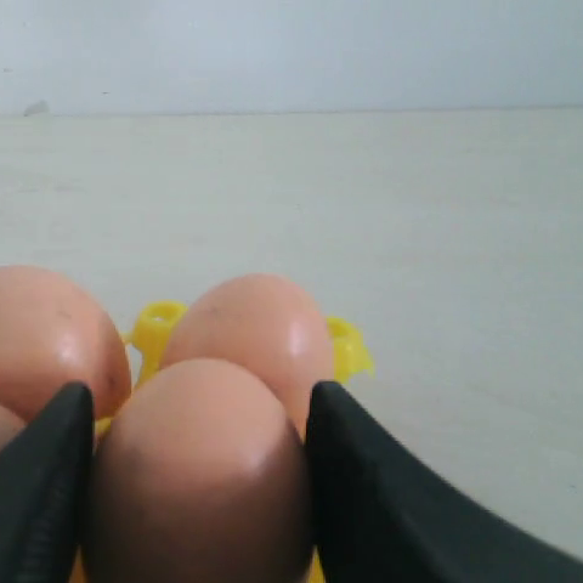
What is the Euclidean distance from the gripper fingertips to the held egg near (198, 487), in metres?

0.028

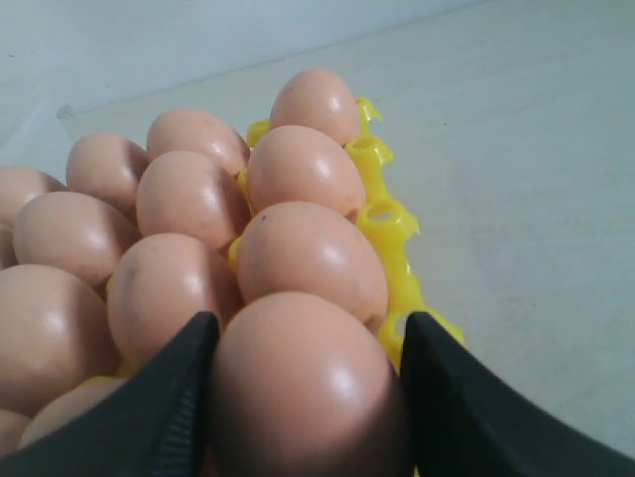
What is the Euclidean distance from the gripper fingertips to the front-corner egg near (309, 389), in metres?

0.033

